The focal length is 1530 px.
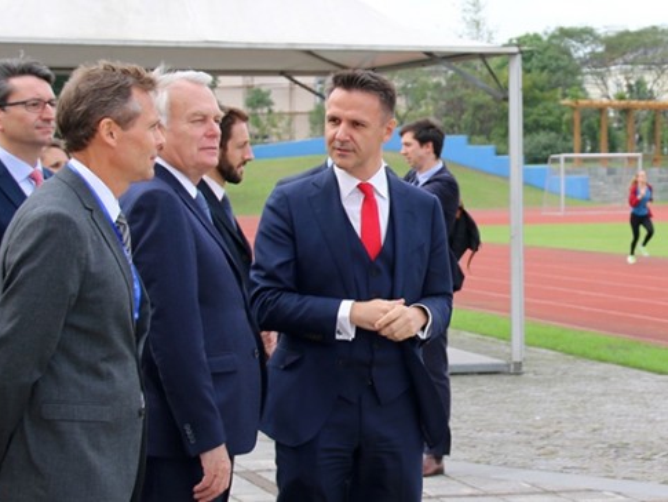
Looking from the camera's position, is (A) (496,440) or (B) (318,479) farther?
(A) (496,440)

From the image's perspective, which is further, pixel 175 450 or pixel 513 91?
pixel 513 91

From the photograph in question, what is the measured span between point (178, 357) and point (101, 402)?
0.61 metres

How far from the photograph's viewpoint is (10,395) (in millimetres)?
3476

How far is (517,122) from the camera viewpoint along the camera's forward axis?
12.8 meters

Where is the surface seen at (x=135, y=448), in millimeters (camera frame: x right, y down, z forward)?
(-483, 481, 3741)

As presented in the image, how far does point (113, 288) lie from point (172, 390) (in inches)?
26.1

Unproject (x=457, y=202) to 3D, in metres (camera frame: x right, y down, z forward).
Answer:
(0.77, -0.30, 9.43)

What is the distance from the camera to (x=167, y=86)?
178 inches

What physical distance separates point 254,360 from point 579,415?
22.2 ft

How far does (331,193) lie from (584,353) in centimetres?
1033

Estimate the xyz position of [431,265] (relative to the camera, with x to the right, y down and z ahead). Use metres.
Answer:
(0.32, 0.05, 4.97)

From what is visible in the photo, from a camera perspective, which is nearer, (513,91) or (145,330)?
(145,330)

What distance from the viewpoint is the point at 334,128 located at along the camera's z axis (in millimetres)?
4885

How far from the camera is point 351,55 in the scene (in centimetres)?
1433

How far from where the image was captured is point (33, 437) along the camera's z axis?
11.6 feet

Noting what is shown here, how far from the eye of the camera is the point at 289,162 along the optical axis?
67.5 m

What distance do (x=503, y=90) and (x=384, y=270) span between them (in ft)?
29.5

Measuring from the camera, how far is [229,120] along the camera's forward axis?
5.71 metres

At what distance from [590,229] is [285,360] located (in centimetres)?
3923

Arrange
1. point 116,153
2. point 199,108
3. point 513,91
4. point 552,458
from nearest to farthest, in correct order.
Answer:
point 116,153, point 199,108, point 552,458, point 513,91

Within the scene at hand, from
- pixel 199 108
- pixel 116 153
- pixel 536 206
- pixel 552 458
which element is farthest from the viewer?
pixel 536 206

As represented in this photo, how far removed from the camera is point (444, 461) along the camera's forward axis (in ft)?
29.8
